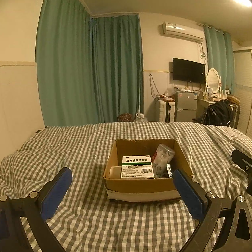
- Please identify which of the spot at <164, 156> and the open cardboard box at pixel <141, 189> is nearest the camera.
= open cardboard box at pixel <141, 189>
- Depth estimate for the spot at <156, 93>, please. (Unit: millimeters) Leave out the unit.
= 2274
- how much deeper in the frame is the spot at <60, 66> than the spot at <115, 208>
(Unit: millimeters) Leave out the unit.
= 739
